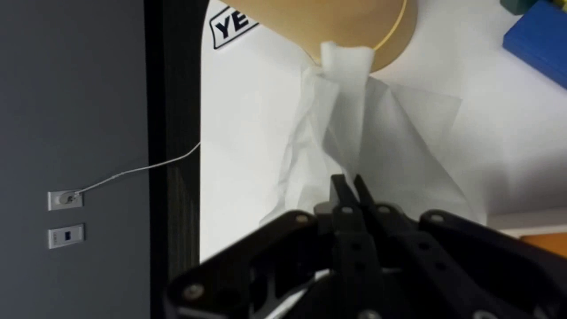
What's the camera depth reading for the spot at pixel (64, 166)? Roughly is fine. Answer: 1.17 metres
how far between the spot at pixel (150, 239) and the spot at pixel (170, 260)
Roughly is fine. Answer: 0.15 metres
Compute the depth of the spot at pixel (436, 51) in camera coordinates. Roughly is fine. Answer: 0.27 metres
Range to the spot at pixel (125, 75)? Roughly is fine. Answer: 1.36 metres
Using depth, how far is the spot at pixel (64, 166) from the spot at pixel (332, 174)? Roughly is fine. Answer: 1.30 metres
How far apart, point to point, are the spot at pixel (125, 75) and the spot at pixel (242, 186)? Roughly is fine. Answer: 1.24 metres
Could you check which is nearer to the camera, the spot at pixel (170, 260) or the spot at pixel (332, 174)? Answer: The spot at pixel (332, 174)
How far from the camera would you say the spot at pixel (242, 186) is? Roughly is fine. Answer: 0.37 metres
